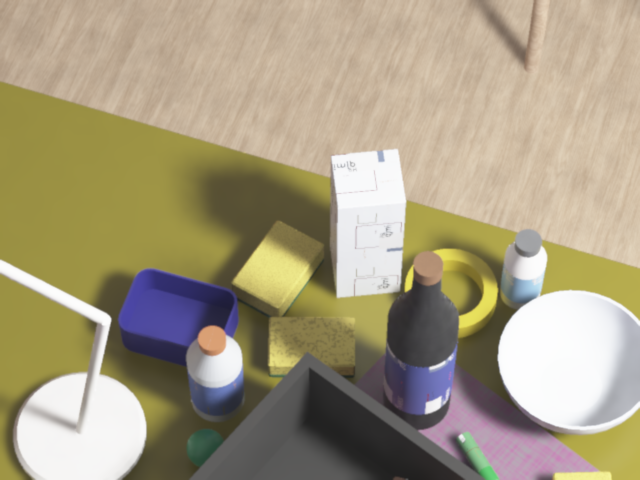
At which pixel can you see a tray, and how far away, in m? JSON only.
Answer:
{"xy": [173, 314], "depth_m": 2.335}

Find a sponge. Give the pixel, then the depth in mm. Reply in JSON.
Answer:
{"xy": [278, 270], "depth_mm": 2327}

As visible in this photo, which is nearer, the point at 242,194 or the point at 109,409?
the point at 109,409

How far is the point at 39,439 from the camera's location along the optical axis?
2.235 metres

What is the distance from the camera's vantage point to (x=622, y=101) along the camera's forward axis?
3.653 meters

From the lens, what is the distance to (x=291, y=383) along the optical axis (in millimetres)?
2157

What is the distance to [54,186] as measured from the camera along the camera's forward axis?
2431 mm

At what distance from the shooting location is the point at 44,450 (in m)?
2.228

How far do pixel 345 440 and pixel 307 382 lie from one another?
9.7 cm

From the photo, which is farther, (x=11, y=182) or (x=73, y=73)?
(x=73, y=73)

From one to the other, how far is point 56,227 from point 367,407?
487 mm

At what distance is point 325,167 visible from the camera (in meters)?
3.579

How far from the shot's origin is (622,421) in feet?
7.236

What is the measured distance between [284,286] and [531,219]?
1.277 metres

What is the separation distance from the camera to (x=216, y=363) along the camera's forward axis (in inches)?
85.54

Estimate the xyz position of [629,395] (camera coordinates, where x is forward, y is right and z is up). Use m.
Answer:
(2.258, 0.347, -0.174)

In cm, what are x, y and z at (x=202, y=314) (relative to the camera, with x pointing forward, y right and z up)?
(233.5, -13.6, -8.6)

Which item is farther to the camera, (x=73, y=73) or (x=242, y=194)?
(x=73, y=73)

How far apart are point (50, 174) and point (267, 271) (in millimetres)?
311
